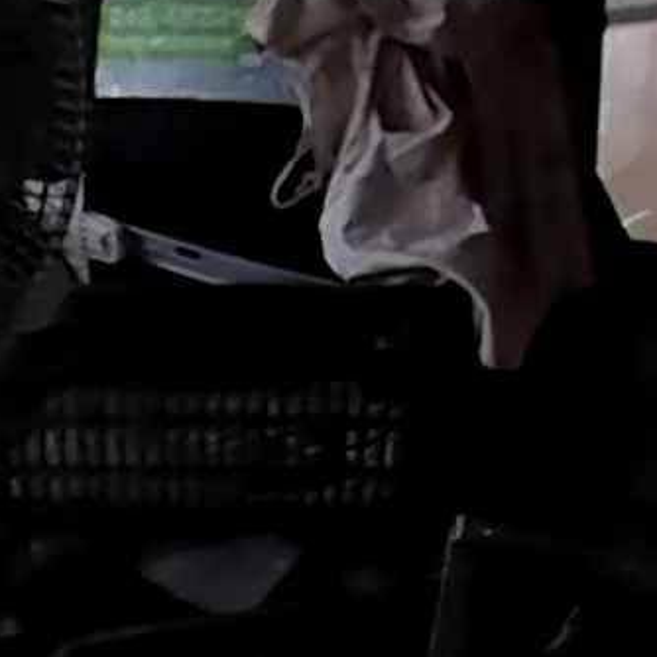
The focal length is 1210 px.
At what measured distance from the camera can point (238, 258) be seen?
1.260 meters

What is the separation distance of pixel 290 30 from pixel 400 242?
0.227m

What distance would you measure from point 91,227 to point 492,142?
42.9 cm

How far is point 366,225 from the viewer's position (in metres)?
1.206

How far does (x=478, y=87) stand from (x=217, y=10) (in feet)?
0.899

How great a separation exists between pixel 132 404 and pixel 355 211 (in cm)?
28.7

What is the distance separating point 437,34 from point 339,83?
4.26 inches

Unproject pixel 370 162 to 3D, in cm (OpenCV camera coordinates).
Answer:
(3.9, -16.0, 120.8)

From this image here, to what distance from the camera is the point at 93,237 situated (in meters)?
1.291

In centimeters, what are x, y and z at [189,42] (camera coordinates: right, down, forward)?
(-14.0, -28.5, 124.3)

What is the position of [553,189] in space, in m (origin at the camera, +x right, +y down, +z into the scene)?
(0.243, -0.149, 1.379)

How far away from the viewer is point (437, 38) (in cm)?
122.9

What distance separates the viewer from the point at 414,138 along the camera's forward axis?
3.996 feet

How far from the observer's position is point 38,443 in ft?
3.901

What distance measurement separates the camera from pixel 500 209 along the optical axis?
1.345m

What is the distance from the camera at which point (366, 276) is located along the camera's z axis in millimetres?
1166

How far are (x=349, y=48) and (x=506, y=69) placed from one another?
0.184 m

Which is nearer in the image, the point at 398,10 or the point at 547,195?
the point at 398,10

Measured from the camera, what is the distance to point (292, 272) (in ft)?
4.056
